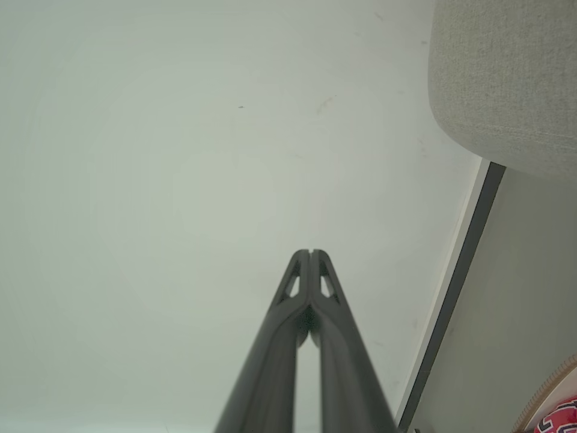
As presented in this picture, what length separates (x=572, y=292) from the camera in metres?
0.440

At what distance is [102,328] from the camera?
808 mm

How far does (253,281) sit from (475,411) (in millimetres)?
643

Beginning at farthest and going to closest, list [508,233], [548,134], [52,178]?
1. [52,178]
2. [508,233]
3. [548,134]

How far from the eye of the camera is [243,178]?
655 millimetres

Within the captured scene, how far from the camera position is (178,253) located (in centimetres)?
72.4

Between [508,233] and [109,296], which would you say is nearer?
[508,233]

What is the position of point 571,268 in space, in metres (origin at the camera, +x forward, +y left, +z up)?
(0.448, -0.490, -0.088)

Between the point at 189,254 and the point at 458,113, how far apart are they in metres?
0.631

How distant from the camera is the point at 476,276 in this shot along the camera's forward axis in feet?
2.289

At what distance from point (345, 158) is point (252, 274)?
0.362 metres

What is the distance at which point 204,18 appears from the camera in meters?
0.552

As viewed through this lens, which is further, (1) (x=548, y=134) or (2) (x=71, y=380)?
(2) (x=71, y=380)

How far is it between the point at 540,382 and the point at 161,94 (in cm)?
91.5

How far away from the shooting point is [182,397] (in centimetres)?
90.6

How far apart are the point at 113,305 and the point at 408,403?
3.148ft

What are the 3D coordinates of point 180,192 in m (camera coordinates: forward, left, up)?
(0.671, 0.239, 0.053)

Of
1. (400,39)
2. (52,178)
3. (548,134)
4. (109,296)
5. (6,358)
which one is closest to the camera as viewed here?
(548,134)

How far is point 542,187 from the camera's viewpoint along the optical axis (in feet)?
1.725

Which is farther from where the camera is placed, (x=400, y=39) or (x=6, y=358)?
(x=6, y=358)

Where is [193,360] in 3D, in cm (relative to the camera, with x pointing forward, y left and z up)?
(84.9, 28.4, -42.4)

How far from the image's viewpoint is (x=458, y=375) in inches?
28.24

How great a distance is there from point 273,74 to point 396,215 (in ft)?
1.318
